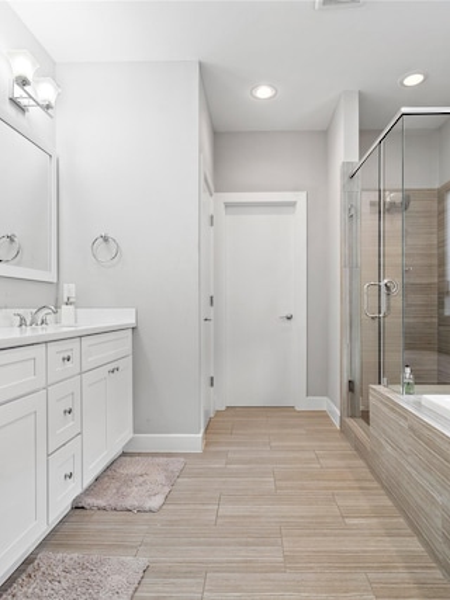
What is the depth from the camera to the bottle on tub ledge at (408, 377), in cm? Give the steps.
Edge pixels: (407, 364), (407, 395)
Real size parallel to the image plane ≈ 15.6 cm
Apparent size = 395 - 364 = 31 px
Focal length ≈ 410 px
Distance = focal length * real size / apparent size = 410 * 15.6 / 31 = 206.3 cm
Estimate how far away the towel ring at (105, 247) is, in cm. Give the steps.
Edge pixels: (105, 233), (105, 264)
Real size parallel to the image plane ≈ 20.7 cm
Apparent size = 264 - 233 = 31 px
Distance = focal length * real size / apparent size = 410 * 20.7 / 31 = 273.8 cm
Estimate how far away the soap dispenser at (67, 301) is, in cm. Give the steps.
Edge pixels: (67, 283), (68, 325)
Real size parallel to the image plane ≈ 26.5 cm
Apparent size = sqrt((68 - 67)^2 + (325 - 283)^2) = 42 px
Distance = focal length * real size / apparent size = 410 * 26.5 / 42 = 258.7 cm
